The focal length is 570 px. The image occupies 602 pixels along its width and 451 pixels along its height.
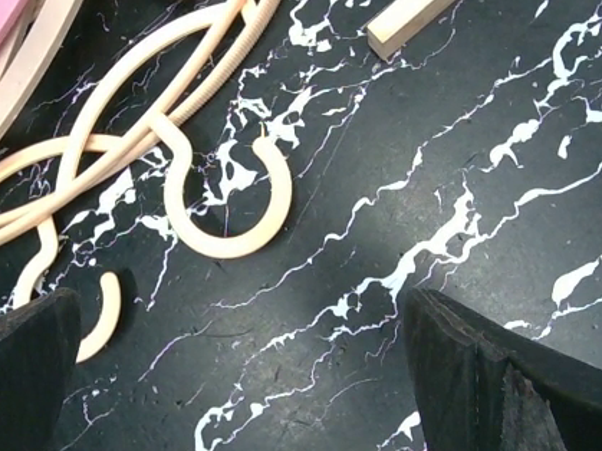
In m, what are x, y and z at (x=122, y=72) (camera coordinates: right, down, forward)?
(-0.094, -0.081, 0.295)

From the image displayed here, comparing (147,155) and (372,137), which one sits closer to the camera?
(372,137)

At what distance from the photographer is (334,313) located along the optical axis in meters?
0.289

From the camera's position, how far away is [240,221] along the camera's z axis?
11.85 inches

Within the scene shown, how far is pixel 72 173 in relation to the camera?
298 mm

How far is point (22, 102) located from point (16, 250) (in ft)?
0.292

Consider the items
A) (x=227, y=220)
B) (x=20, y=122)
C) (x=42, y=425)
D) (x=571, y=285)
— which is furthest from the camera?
(x=20, y=122)

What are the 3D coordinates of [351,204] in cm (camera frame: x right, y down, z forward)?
(2.5, -1.1, 29.1)

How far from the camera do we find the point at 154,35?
292 mm

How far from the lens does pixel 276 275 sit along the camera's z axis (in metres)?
0.296

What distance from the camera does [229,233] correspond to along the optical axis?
302 millimetres

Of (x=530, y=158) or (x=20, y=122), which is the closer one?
(x=530, y=158)

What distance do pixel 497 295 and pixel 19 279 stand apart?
0.257m

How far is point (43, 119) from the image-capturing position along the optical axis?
1.071 ft

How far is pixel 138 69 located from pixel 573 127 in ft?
0.752

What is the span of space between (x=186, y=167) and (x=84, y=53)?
107 mm

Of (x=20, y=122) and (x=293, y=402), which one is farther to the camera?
(x=20, y=122)

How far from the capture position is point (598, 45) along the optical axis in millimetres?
276

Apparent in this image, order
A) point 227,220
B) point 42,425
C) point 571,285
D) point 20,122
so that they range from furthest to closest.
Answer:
1. point 20,122
2. point 227,220
3. point 571,285
4. point 42,425

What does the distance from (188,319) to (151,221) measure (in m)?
0.058

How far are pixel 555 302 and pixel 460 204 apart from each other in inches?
2.50

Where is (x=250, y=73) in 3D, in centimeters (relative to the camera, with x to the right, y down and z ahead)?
(-2.7, -8.2, 30.6)

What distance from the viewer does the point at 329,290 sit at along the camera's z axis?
0.290 metres
